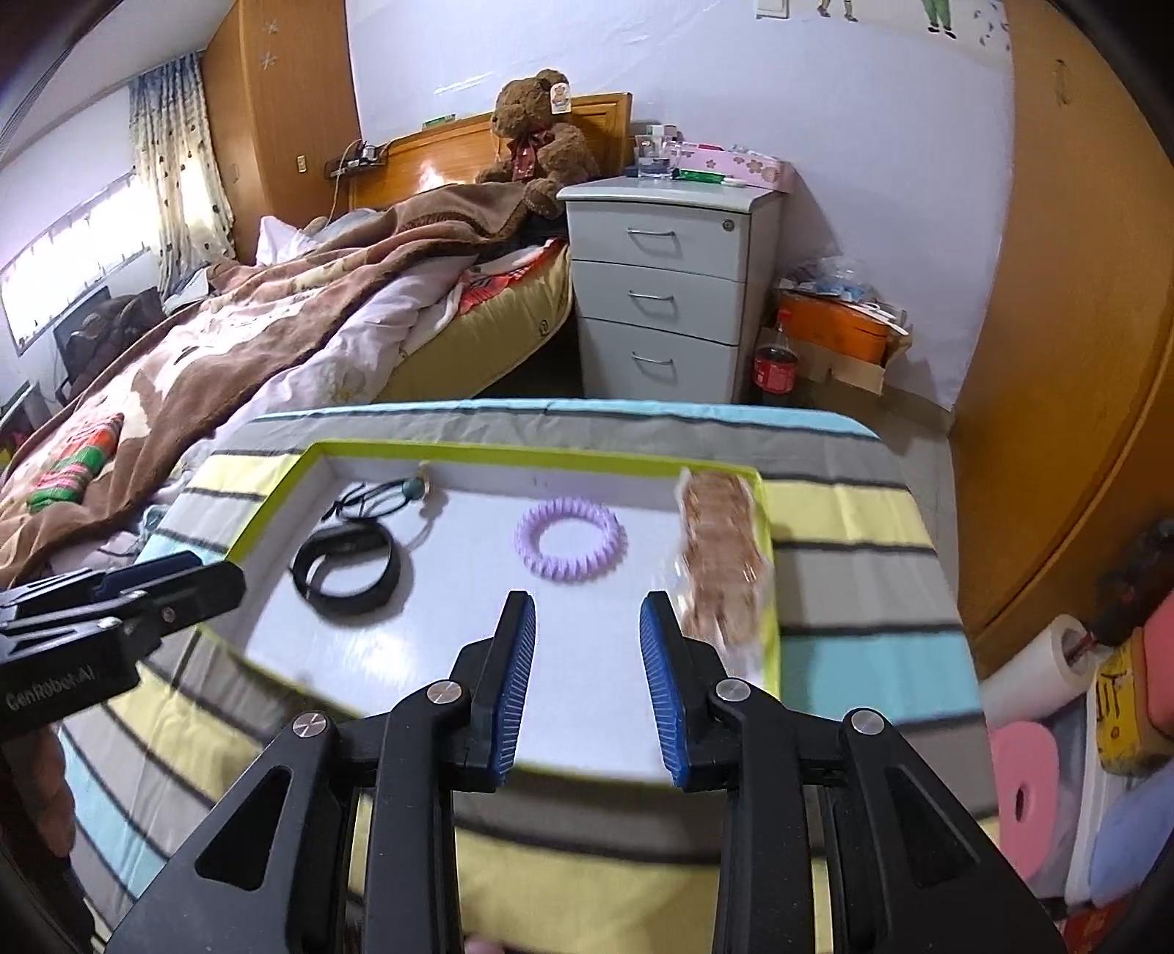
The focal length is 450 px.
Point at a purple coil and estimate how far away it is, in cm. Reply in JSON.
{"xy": [564, 508], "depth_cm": 24.1}
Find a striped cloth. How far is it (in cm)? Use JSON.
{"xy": [569, 866], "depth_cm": 12.3}
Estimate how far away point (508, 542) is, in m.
0.233
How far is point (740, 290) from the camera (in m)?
0.765
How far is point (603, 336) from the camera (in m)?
0.995
